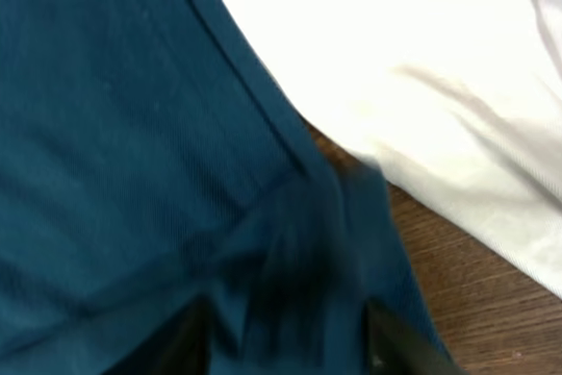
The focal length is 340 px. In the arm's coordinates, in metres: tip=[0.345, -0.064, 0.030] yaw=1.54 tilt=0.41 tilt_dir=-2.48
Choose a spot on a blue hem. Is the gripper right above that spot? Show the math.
Blue hem: pixel (305, 261)
Spot straight below the gripper: (314, 270)
Offset right in the image ≈ -0.004 m
Offset up in the image ≈ 0.003 m
Image right, in the arm's axes = (cos(yaw), sin(yaw)) = (cos(1.54), sin(1.54)) = (0.031, 1.000)
Image up, in the arm's axes = (-sin(yaw), cos(yaw)) = (-1.000, 0.031)
Move = offset right × image right + offset up × image up = -0.004 × (0.031, 1.000) + 0.003 × (-1.000, 0.031) = (-0.003, -0.004) m
New position = tip + move = (0.345, -0.064) + (-0.003, -0.004) = (0.342, -0.068) m
Length of the move = √((-0.003)² + (-0.004)²) = 0.005 m
Lined up (within 0.02 m)? 0.005 < 0.02, so yes
